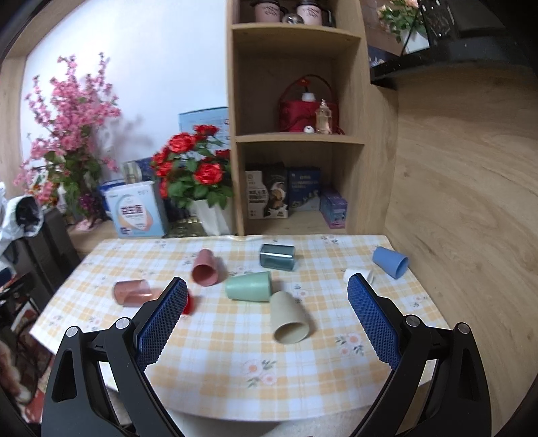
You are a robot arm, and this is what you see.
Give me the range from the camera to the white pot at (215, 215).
Maybe 70.2cm.
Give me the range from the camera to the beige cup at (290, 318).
Maybe 35.7cm.
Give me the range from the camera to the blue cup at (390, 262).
Maybe 50.7cm.
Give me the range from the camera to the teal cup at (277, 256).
Maybe 56.8cm.
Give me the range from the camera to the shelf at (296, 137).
Maybe 58.1cm.
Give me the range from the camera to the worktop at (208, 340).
Maybe 38.0cm.
